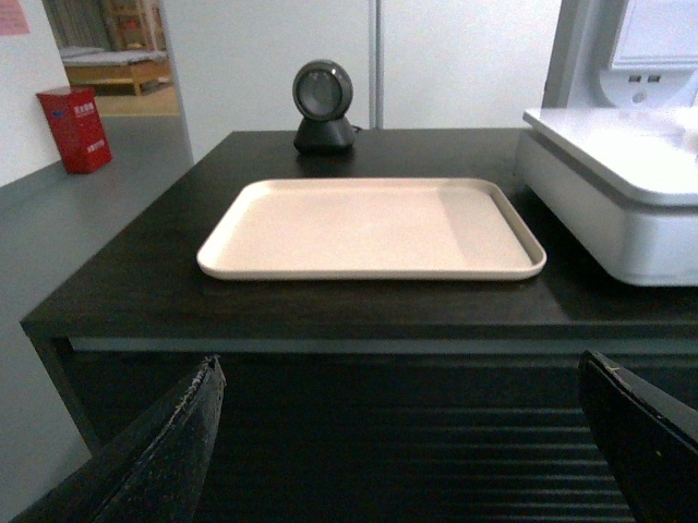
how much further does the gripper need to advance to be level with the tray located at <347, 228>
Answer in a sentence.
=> Along where the gripper points, the separation between its tips and the tray located at <347, 228> is 13.5 inches.
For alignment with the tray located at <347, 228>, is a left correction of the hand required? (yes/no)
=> yes
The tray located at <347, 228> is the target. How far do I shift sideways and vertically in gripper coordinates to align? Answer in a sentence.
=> Aligning the claw with the tray located at <347, 228> in the end effector's frame takes 0.8 inches to the left and 4.9 inches down.
